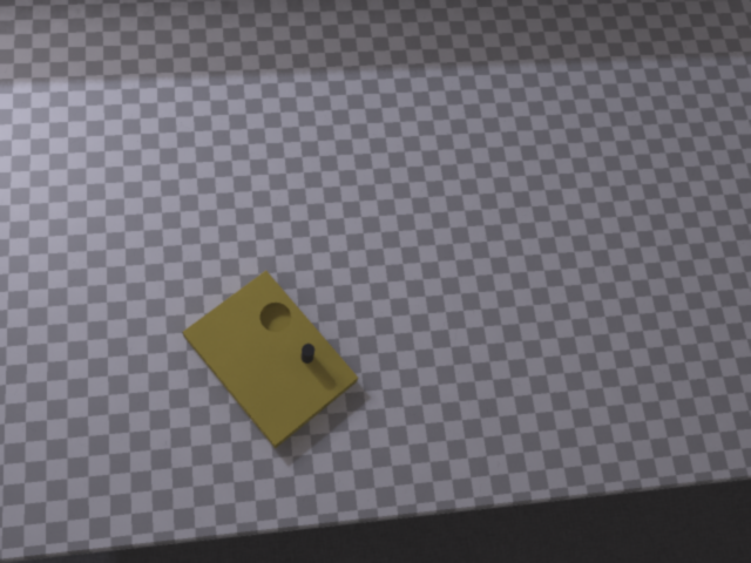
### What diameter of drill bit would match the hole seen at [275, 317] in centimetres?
3.5

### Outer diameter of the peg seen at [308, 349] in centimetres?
1.4

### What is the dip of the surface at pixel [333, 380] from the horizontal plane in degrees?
0

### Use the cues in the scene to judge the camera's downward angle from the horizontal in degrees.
69

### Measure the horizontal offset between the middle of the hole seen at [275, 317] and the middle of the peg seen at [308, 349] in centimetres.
5.9

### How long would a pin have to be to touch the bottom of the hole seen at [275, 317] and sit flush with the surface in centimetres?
1.4

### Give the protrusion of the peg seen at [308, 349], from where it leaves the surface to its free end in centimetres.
3.2

